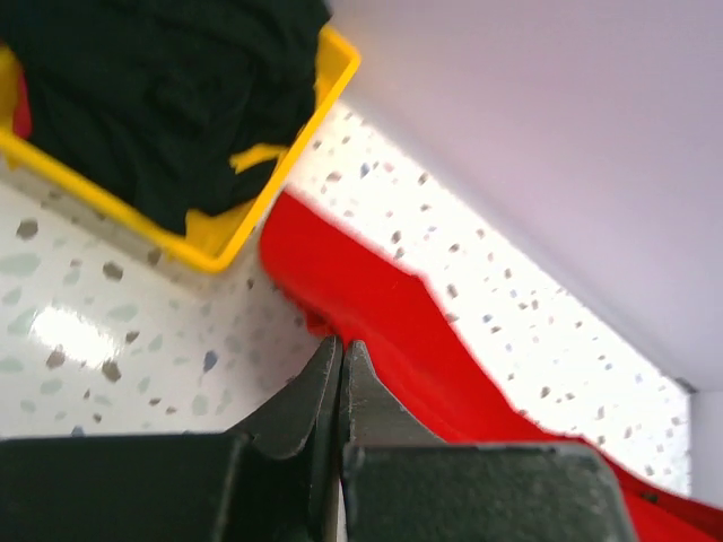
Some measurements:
the surface at column 624, row 451 → the surface at column 257, row 273 length: 66 cm.
depth of the surface at column 432, row 61: 56 cm.
camera proximity the surface at column 45, row 146 vs the surface at column 449, row 224: The surface at column 45, row 146.
less depth (the surface at column 578, row 208 vs the surface at column 311, row 339): The surface at column 311, row 339.
